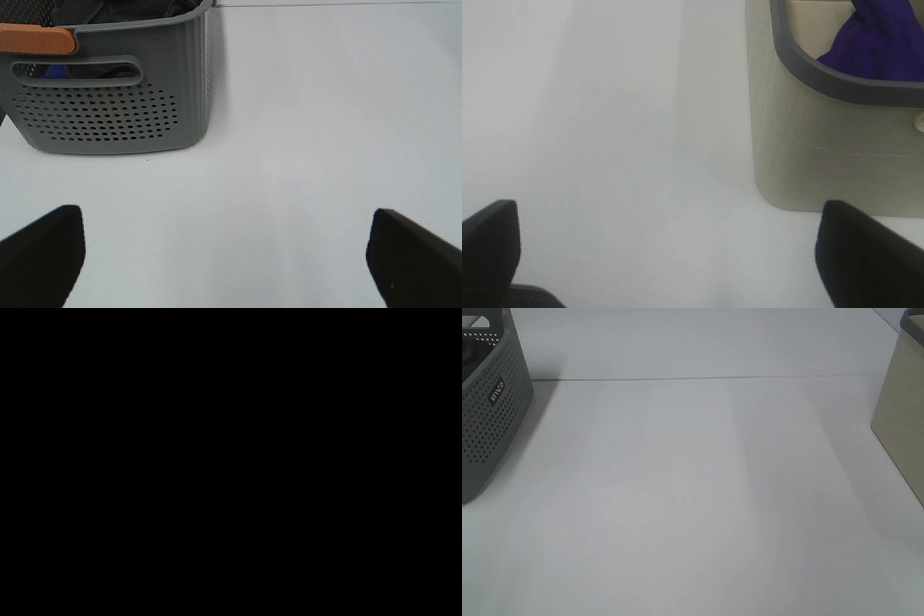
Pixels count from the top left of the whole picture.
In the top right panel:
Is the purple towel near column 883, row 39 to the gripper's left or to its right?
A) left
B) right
B)
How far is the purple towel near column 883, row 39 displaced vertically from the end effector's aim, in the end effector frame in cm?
0.4 cm up
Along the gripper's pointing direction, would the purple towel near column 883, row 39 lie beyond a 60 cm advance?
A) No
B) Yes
A)
